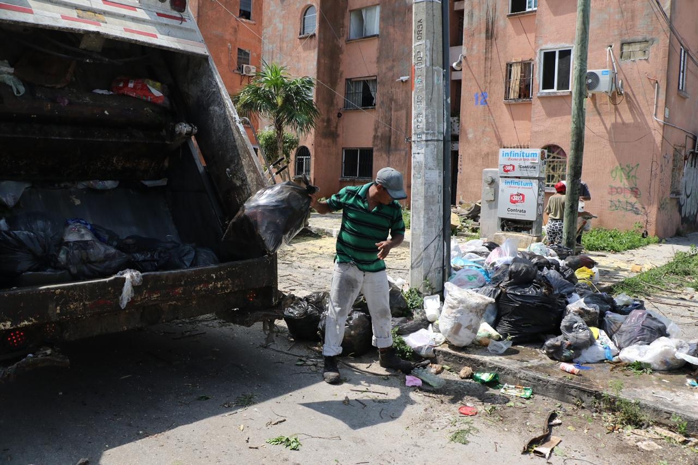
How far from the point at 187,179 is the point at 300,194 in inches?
58.0

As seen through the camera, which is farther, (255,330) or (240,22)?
(240,22)

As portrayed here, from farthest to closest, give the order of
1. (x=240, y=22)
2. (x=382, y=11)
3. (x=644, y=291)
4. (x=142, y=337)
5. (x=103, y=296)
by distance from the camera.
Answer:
(x=240, y=22) > (x=382, y=11) > (x=644, y=291) > (x=142, y=337) > (x=103, y=296)

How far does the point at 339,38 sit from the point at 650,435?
750 inches

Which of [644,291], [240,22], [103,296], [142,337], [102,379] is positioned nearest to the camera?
[103,296]

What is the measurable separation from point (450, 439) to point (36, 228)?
3264 millimetres

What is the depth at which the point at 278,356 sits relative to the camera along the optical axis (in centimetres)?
456

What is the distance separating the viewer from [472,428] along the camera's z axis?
135 inches

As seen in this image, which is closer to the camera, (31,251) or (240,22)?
(31,251)

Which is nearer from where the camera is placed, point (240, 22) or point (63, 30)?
point (63, 30)

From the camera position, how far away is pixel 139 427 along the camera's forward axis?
10.7 ft

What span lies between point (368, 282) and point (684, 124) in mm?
13821

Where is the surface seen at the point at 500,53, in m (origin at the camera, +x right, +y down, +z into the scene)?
(4.09, -4.83, 15.65)

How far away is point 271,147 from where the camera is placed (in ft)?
58.5

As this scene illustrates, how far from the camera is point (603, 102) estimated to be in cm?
1362

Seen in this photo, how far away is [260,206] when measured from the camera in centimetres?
386

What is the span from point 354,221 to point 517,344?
174 centimetres

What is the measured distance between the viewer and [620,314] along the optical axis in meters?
4.92

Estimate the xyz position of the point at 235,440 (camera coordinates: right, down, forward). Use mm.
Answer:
(-618, 1136, 3174)

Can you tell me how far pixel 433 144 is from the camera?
5270 mm

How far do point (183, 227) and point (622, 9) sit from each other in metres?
12.3

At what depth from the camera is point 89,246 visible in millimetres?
3645

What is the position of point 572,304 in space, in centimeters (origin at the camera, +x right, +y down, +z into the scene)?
(181, 58, 471)
